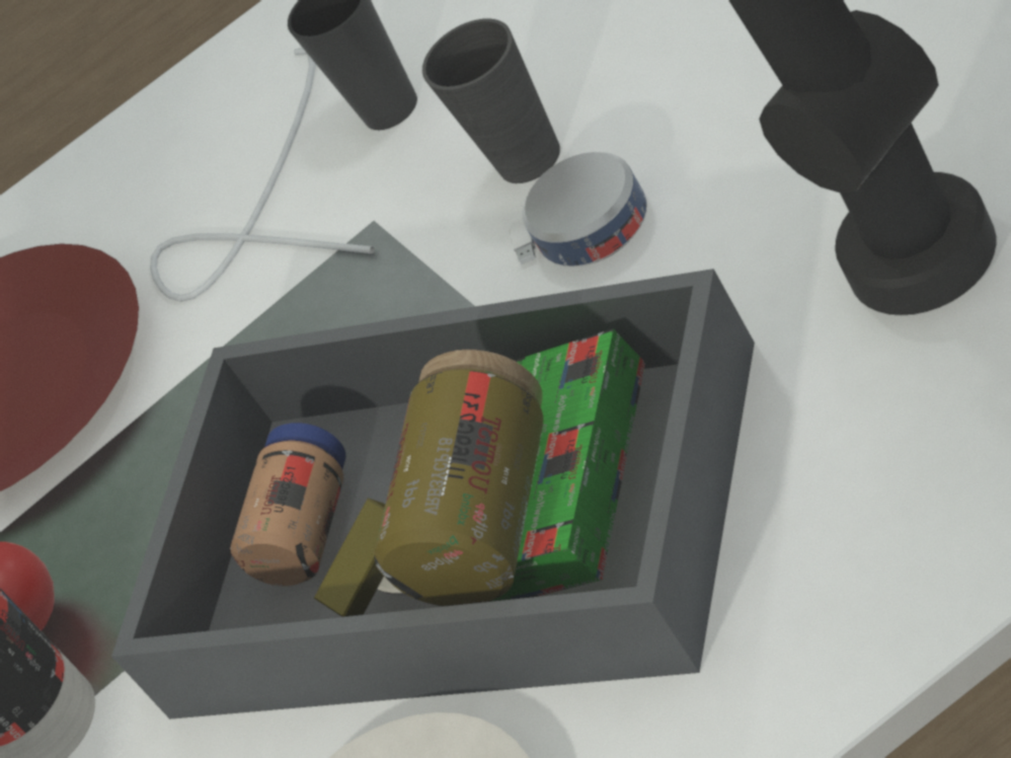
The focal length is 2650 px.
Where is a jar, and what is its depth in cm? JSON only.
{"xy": [289, 505], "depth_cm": 175.3}
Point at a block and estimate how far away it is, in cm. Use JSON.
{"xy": [354, 566], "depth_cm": 169.6}
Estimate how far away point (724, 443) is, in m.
1.676
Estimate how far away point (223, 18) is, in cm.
379.6
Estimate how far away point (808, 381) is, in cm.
170.7
